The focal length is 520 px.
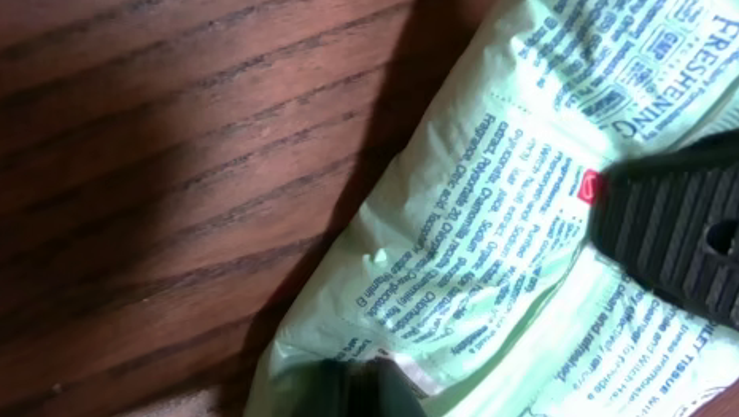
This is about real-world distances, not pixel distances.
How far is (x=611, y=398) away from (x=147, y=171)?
95 millimetres

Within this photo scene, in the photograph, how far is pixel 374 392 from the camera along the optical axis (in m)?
0.079

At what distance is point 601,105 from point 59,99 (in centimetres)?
8.3

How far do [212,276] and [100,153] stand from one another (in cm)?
2.7

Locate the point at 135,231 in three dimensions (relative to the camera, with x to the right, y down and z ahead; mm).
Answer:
(-37, 4, 79)

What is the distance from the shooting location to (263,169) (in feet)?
0.285

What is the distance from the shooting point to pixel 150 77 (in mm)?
75

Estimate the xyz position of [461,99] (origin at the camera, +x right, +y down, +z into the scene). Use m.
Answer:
(0.015, -0.018, 0.088)

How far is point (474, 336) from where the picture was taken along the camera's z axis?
9.4 centimetres

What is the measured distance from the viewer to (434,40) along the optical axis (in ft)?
0.319

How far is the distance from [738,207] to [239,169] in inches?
3.07

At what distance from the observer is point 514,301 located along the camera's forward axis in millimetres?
94

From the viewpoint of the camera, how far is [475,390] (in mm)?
96

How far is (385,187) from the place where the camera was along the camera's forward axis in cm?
9.5

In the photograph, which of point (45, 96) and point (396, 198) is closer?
point (45, 96)

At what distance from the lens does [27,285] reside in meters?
0.074

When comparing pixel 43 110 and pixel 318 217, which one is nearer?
pixel 43 110

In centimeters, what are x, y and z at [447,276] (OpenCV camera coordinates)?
(1.3, 1.2, 9.0)

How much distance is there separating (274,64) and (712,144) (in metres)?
0.073
